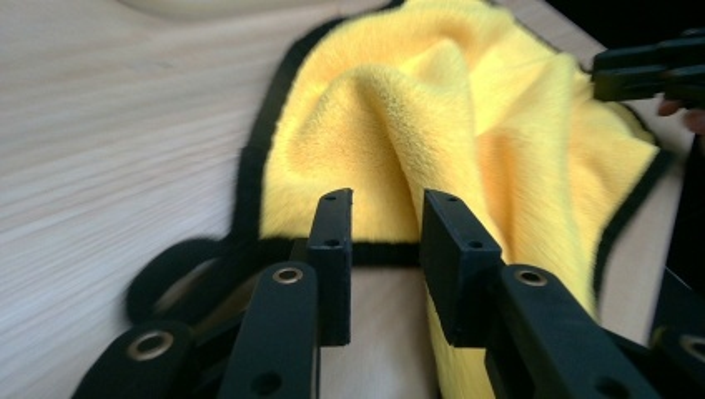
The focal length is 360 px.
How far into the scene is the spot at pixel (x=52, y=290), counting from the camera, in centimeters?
10.5 centimeters.

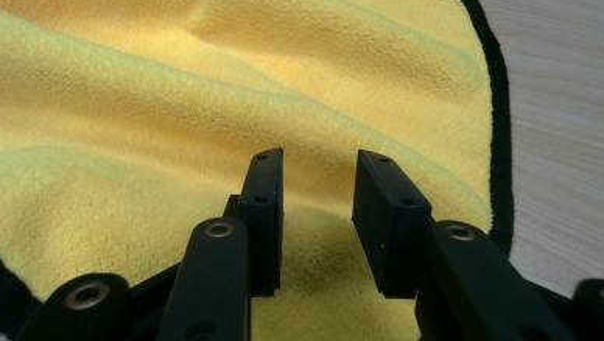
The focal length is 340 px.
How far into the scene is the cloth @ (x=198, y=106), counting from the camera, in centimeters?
11.9 centimeters.

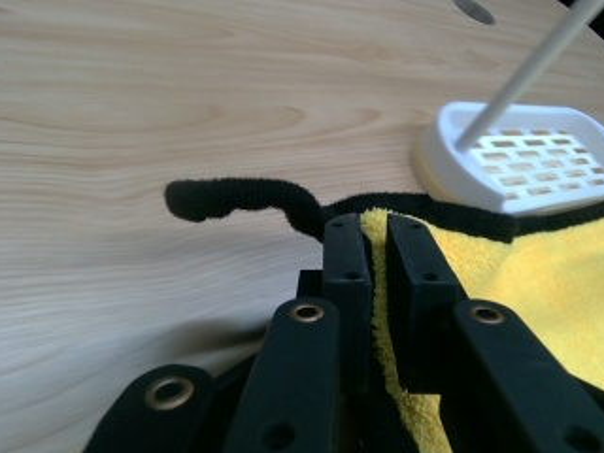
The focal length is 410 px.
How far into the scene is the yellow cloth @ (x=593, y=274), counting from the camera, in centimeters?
20.1 centimeters.

